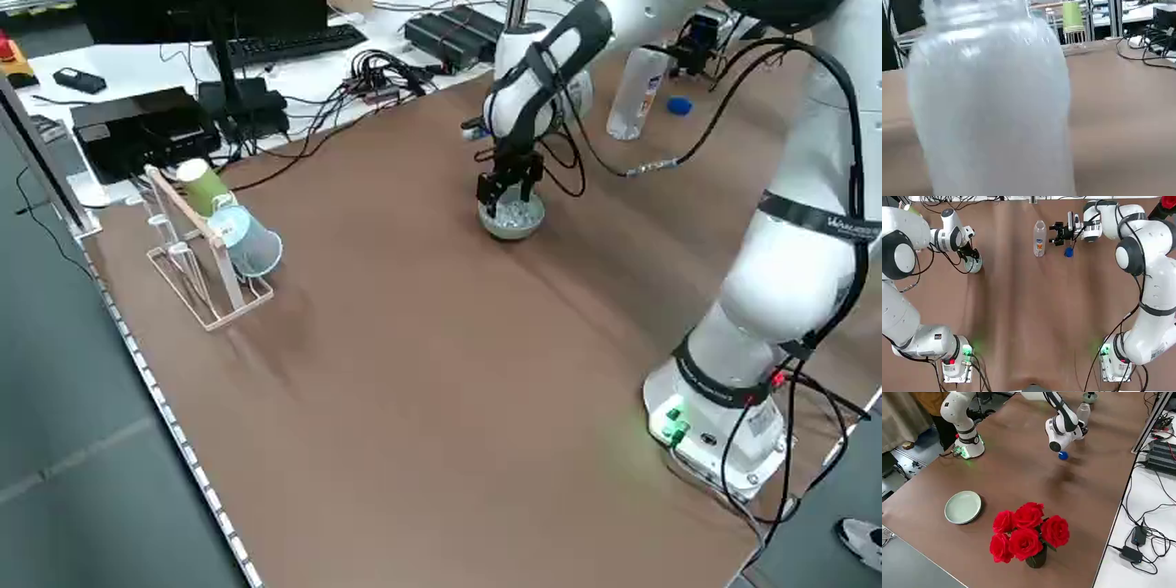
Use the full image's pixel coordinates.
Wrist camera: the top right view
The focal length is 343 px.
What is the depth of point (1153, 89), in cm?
73.3
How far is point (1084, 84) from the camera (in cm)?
83.5
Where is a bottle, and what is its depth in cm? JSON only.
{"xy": [997, 140], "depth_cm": 16.0}
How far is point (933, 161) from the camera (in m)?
0.172
